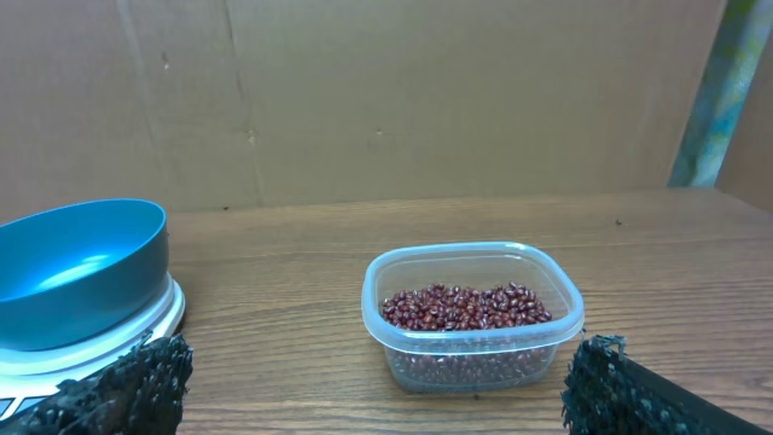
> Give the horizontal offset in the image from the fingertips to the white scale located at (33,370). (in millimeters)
It's 265 millimeters left.
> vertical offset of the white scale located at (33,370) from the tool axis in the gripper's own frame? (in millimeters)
Move the gripper 157 millimeters down.
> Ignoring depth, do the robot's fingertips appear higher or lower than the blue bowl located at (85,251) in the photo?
In the photo, the robot's fingertips appear lower than the blue bowl located at (85,251).
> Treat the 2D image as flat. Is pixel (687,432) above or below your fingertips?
In the 2D image, pixel (687,432) is below the fingertips.
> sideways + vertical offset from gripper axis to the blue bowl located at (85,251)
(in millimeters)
Shift 307 millimeters left and 127 millimeters down.
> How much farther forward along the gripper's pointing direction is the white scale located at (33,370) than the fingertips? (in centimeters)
It's 14.5 centimeters.
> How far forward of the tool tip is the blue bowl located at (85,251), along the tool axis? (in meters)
0.272 meters more.
